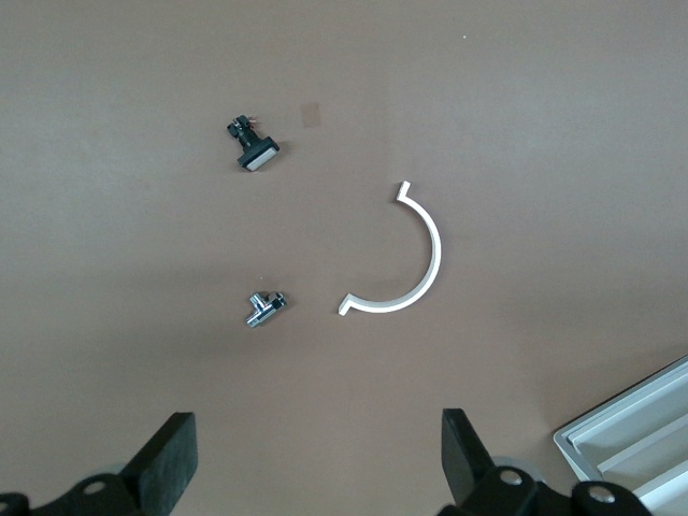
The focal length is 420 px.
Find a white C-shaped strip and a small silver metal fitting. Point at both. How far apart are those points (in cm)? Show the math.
White C-shaped strip: pixel (352, 301), depth ≈ 55.8 cm
Small silver metal fitting: pixel (266, 306), depth ≈ 55.5 cm
Difference in the image plane ≈ 11.5 cm
Depth difference = 55.8 − 55.5 = 0.3 cm
Distance = √(difference in the image plane² + depth difference²) = √(11.5² + 0.3²) = 11.5 cm
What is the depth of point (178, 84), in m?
0.524
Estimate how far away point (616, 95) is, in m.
0.525
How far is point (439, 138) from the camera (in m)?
0.535
